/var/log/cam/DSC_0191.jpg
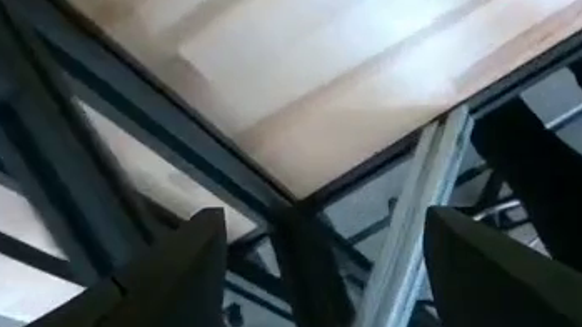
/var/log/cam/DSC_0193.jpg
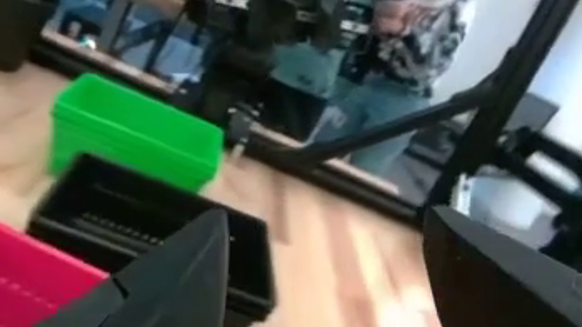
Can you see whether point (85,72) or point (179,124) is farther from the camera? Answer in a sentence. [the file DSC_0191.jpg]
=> I'd go with point (179,124).
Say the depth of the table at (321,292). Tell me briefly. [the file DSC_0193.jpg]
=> Close to 52.4 centimetres.
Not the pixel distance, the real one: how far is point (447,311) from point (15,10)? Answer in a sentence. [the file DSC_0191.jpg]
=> It comes to 13.8 centimetres.
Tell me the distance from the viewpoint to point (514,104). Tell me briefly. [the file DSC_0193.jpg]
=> Looks like 75.9 centimetres.
